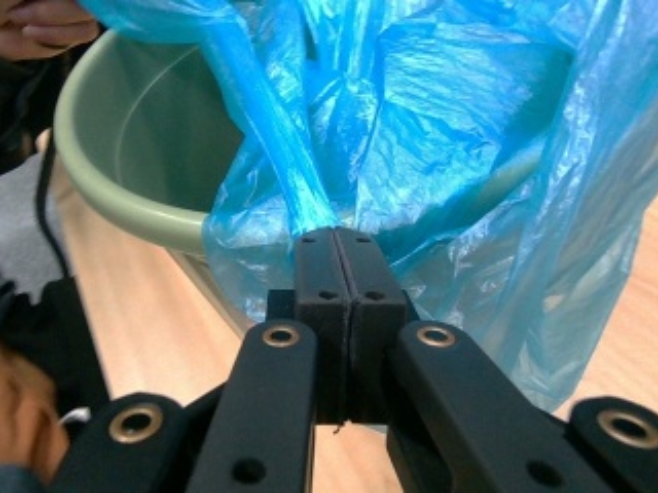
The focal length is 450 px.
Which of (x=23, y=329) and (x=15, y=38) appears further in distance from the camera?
(x=23, y=329)

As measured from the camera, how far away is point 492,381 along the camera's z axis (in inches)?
2.51

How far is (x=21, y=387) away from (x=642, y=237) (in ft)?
1.52

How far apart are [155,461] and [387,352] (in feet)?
0.14

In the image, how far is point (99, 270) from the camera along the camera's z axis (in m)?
0.37

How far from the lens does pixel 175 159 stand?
249 millimetres

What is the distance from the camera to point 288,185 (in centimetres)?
12.6

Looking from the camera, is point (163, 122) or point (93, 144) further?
point (163, 122)

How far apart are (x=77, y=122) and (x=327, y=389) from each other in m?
0.17

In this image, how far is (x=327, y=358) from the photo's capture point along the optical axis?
0.08 meters

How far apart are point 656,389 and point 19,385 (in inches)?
16.51

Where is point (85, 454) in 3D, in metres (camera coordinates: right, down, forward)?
(-0.029, 0.025, 0.050)

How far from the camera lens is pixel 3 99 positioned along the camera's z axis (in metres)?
0.32

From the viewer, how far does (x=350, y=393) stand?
8.3 centimetres

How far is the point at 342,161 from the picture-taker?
0.15 m

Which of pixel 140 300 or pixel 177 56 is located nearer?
pixel 177 56

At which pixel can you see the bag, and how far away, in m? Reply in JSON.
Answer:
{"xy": [272, 144], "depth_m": 0.135}

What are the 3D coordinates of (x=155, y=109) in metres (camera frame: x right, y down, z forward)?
(-0.096, -0.075, 0.237)
